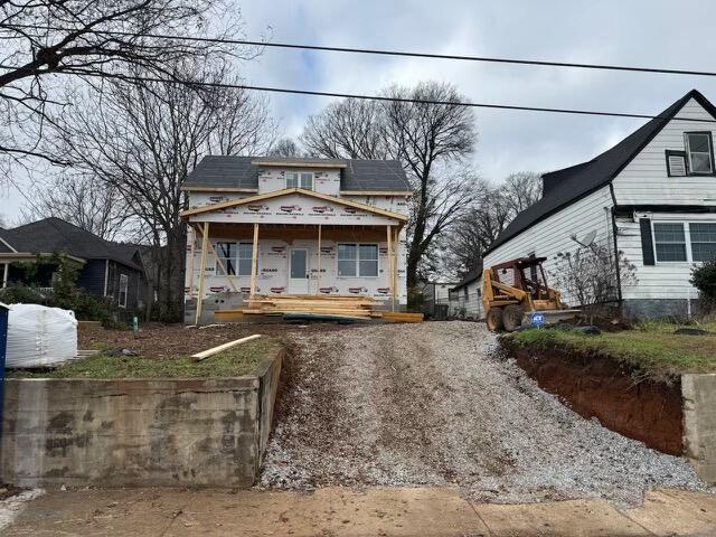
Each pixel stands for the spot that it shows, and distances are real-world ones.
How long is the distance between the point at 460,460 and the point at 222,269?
14.5 m

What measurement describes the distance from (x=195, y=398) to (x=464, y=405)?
427 centimetres

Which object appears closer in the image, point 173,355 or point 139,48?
point 173,355

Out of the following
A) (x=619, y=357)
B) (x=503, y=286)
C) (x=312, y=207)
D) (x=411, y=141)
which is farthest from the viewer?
(x=411, y=141)

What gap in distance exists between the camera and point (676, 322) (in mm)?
13828

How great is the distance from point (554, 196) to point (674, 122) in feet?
21.4

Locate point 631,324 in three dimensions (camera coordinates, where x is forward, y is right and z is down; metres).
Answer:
(13.05, 6.45, 1.33)

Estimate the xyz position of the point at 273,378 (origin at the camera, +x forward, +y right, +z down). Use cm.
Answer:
(792, -121, 158)

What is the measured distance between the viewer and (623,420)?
7637mm

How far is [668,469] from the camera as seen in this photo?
671 cm

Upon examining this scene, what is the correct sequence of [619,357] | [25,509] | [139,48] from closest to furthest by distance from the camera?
1. [25,509]
2. [619,357]
3. [139,48]

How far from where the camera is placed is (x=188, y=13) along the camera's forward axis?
1101cm

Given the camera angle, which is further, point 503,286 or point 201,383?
point 503,286

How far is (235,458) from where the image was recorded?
6.12m

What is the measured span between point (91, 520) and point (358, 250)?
16487 mm

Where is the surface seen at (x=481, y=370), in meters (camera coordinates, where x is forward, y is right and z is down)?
(10.26, 2.29, 1.90)

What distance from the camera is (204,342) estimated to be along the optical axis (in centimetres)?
1065

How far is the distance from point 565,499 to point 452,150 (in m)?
39.1

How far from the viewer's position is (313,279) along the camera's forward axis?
20844mm

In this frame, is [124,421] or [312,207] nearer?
[124,421]

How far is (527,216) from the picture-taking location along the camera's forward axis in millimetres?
25203

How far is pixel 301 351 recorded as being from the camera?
1098cm

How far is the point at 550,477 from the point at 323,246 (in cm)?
1527
